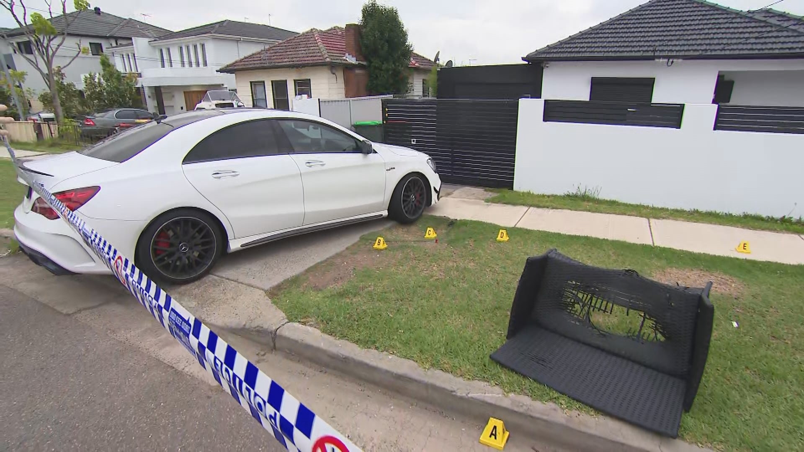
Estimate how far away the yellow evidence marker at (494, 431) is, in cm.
253.9
